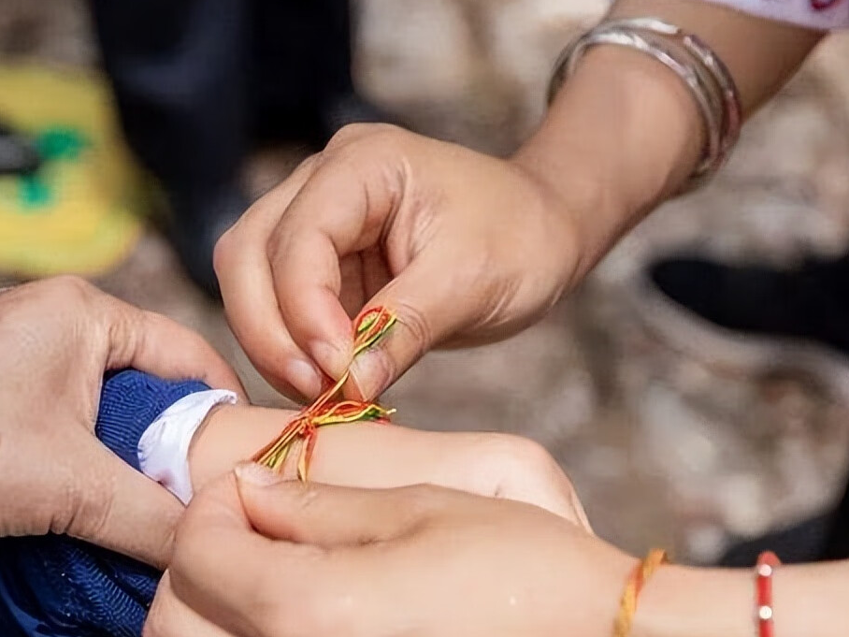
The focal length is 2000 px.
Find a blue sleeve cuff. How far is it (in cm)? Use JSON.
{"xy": [136, 409], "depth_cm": 73.4}
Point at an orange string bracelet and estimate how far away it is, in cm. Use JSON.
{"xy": [329, 407], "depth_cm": 72.6}
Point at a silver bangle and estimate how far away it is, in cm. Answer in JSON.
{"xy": [683, 66], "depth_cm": 84.0}
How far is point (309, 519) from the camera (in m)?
0.647
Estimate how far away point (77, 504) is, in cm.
70.3
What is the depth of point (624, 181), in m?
0.844
